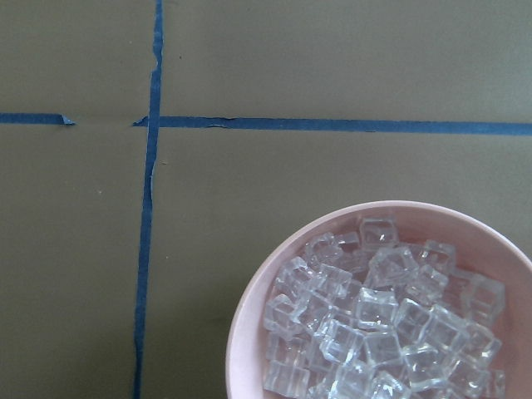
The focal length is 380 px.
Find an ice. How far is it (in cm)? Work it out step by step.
Position in the image: (287, 380)
Endpoints: (266, 374), (307, 386)
Size in the image = √((307 - 266)² + (386 - 374)²) = 43 px
True size ≈ 3.0 cm
Depth = focal length · true size / size in the image = 380 · 3.0 / 43 = 26.5 cm
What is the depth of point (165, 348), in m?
0.34
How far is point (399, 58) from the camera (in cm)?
33.2
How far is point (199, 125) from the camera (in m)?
0.34
